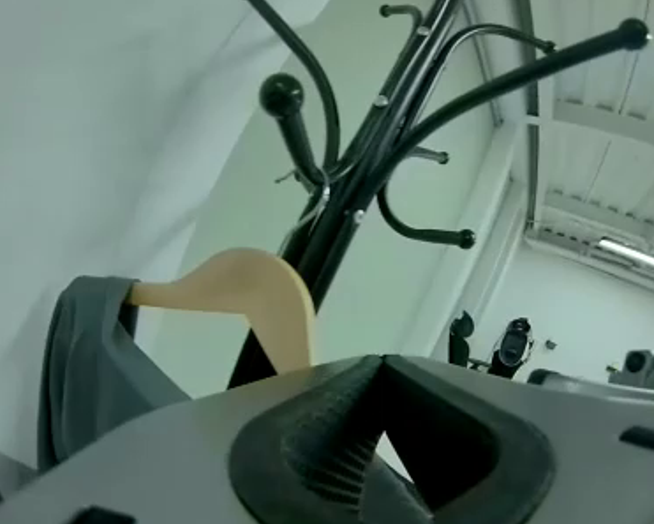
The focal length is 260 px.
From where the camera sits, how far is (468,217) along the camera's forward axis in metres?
1.66

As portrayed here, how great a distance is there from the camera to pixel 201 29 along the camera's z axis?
28.2 centimetres

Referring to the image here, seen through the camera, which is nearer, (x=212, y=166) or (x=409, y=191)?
(x=212, y=166)

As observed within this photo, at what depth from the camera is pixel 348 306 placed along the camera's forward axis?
1.10 metres

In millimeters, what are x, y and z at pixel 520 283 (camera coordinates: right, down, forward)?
(3009, 401, 3495)

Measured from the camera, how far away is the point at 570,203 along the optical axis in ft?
8.04

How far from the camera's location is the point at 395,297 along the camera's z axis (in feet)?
4.62

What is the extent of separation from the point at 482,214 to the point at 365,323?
3.709 ft

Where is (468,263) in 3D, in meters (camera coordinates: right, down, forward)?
(0.978, 0.027, 1.689)

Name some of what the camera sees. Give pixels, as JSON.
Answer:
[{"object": "hanger", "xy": [242, 295]}]

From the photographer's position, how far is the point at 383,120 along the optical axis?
208mm

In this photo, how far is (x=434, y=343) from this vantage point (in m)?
1.74

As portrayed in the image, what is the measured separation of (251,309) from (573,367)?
190.45 inches

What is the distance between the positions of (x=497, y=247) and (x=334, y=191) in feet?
9.49

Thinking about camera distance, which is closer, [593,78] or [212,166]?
[212,166]

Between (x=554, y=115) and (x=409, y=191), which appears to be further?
(x=554, y=115)

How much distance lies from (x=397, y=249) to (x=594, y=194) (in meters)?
2.93

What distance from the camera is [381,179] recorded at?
0.21 metres
